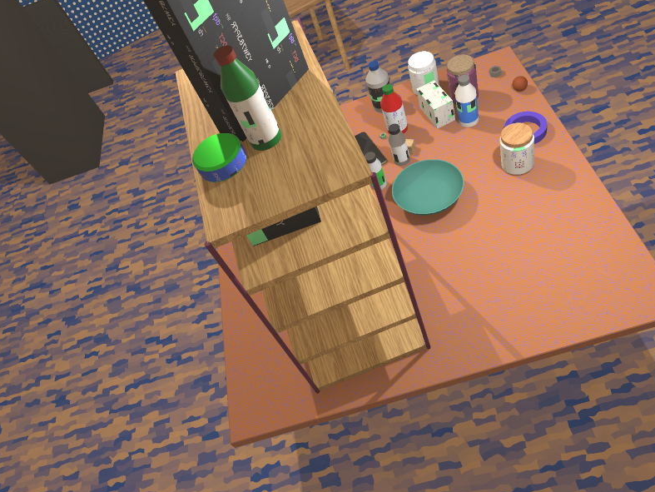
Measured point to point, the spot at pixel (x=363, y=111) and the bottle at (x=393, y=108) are 0.7 feet apart.
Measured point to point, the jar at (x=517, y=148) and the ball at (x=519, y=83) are 1.1 feet apart.
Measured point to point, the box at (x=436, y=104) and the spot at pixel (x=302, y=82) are 2.3 feet apart.
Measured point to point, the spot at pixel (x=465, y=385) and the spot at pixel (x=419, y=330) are 2.5 feet apart.
